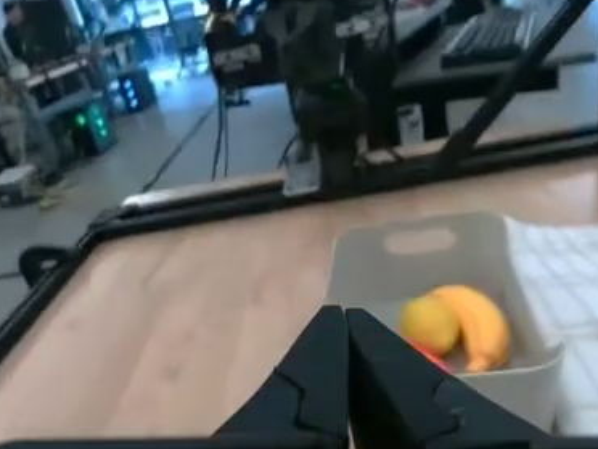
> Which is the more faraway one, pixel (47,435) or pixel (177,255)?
pixel (177,255)
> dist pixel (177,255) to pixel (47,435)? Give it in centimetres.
28.6
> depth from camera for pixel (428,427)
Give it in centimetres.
6.0
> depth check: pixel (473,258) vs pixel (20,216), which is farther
pixel (20,216)
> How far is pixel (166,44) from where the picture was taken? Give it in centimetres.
477.8
